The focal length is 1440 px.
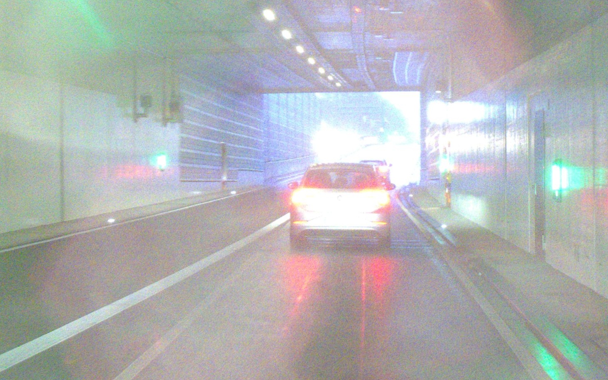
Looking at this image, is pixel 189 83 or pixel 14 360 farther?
pixel 189 83

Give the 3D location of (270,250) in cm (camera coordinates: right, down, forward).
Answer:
(-55, 98, 2338)

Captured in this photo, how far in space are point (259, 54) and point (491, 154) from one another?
17698 millimetres

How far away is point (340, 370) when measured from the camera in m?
10.5

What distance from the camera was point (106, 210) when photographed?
34714mm

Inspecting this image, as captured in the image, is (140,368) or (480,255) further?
(480,255)

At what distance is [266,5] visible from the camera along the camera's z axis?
32812 millimetres

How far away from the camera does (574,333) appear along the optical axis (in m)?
12.7

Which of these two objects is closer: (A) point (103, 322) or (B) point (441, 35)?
(A) point (103, 322)

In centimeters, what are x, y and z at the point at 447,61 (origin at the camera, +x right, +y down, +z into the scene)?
(514, -458, 5160)

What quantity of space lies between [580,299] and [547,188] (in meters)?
5.95

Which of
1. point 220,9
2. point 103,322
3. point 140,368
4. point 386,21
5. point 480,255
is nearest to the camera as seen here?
point 140,368

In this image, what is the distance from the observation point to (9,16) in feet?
85.8

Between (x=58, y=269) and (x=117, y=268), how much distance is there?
31.3 inches

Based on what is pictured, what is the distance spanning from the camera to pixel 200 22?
37304 millimetres

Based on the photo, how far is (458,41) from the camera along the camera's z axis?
43.5 meters

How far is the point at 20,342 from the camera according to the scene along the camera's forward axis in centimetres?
1160

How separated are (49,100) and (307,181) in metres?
8.12

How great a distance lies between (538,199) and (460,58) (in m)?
19.1

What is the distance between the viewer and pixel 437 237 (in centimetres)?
2833

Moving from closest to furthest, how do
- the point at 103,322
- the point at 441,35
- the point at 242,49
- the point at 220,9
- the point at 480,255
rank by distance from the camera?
the point at 103,322, the point at 480,255, the point at 220,9, the point at 441,35, the point at 242,49

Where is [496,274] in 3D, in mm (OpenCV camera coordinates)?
(2564, 1121, 19201)

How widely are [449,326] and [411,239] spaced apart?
9.53m
